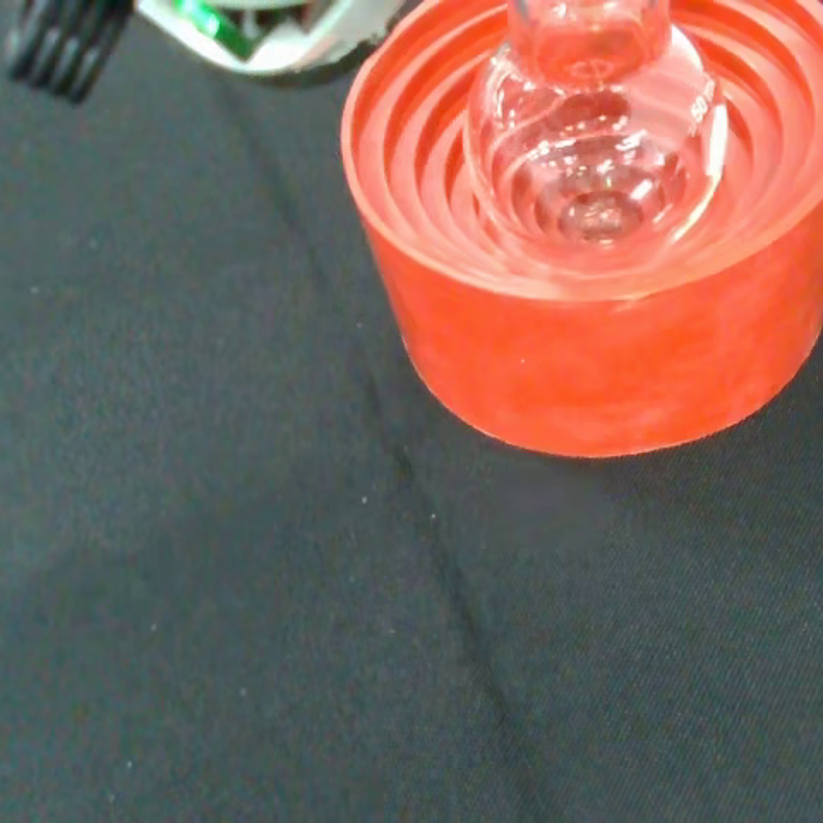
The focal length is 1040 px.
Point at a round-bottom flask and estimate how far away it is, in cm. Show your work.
Position in the image: (594, 136)
Edges: (465, 138), (726, 138)
Apparent size = 726 − 465 = 261 px
Actual size ≈ 4.7 cm
Depth = focal length × actual size / apparent size = 1040 × 4.7 / 261 = 18.7 cm
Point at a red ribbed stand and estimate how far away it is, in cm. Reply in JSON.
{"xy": [652, 359], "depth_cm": 18.0}
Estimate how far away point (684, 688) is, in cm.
17.8
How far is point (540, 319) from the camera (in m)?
0.171
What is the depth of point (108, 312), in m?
0.246
